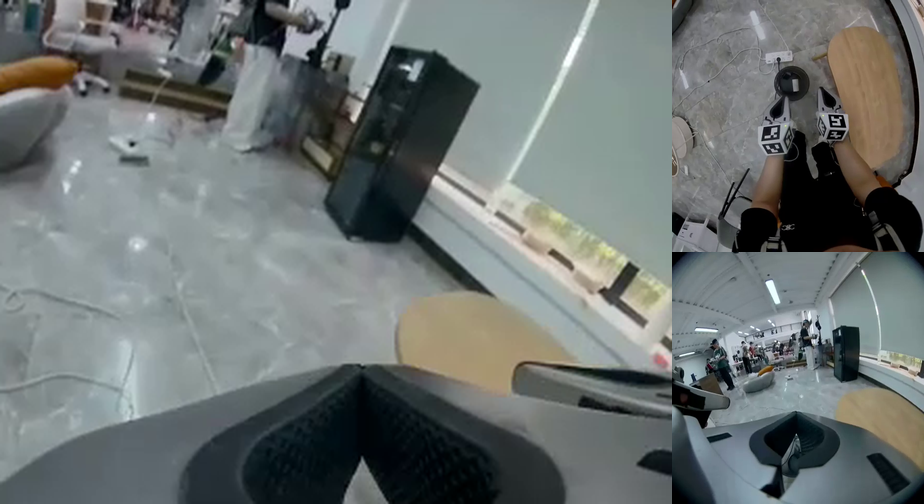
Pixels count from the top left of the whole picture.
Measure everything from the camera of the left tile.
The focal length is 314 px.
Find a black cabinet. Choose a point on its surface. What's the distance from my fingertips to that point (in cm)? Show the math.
Where the fingertips would meet: at (375, 353), depth ≈ 11.0 cm
Black cabinet: at (397, 144), depth ≈ 150.7 cm
Ahead = object depth − fingertip depth = 150.7 − 11.0 = 139.7 cm
Right of the fingertips ≈ 20.6 cm
Down from the fingertips ≈ -36.4 cm
Distance = √(ahead² + right² + down²) = √(139.7² + 20.6² + (-36.4)²) = 145.8 cm
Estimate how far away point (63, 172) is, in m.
1.11
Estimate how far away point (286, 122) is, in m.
2.68
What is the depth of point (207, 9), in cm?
303.9
